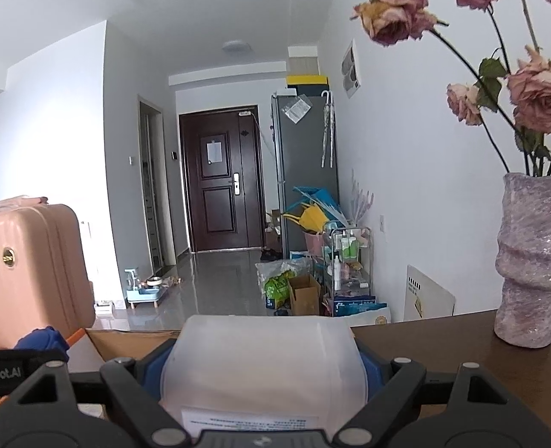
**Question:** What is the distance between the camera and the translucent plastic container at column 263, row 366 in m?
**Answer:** 0.1

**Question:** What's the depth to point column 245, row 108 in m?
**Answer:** 4.5

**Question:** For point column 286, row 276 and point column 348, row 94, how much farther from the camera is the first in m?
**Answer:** 0.3

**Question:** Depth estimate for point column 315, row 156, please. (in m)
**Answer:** 2.9

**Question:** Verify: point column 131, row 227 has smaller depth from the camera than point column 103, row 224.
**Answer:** nope

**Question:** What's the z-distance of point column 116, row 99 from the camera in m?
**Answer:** 2.6

